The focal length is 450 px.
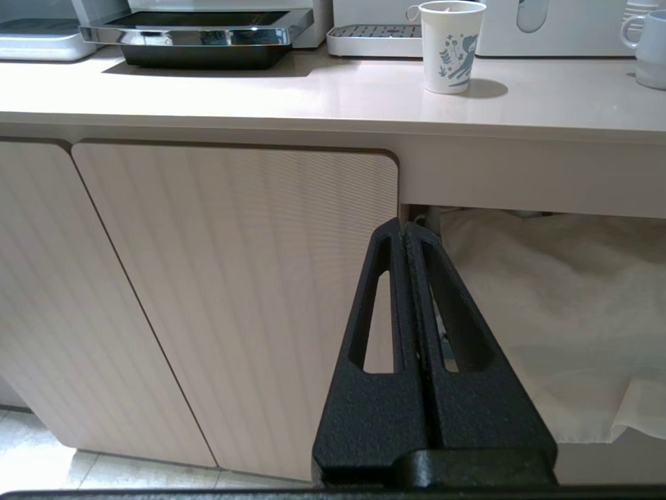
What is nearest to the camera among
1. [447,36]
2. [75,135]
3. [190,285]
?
[447,36]

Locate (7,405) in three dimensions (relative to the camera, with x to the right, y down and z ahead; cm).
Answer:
(-90.5, 43.6, 133.3)

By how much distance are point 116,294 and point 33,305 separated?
0.596 ft

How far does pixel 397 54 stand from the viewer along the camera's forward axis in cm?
65.7

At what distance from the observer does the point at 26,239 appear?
71.2 centimetres

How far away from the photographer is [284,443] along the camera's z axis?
948 mm

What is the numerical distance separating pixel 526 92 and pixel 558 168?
11.2cm

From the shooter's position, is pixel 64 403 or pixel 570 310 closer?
pixel 570 310

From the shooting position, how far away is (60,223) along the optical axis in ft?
2.21

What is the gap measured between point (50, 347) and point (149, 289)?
324mm

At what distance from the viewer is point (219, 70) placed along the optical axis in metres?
0.66

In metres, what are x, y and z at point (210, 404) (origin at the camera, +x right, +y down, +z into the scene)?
(-0.236, 0.301, 0.906)

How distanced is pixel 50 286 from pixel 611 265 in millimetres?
912

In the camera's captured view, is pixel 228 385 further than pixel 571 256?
Yes

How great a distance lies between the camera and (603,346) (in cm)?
72.9

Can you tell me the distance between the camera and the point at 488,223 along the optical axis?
2.588 feet

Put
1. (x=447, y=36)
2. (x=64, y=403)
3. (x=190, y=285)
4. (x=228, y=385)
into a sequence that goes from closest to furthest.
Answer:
(x=447, y=36) → (x=190, y=285) → (x=228, y=385) → (x=64, y=403)

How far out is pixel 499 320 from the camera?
0.75 m

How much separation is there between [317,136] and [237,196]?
134 millimetres

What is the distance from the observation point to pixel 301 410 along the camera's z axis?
0.85 m

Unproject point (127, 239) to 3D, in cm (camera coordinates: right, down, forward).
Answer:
(-28.9, -1.5, 66.8)

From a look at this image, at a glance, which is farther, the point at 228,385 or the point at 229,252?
the point at 228,385

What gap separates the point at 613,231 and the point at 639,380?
0.26m
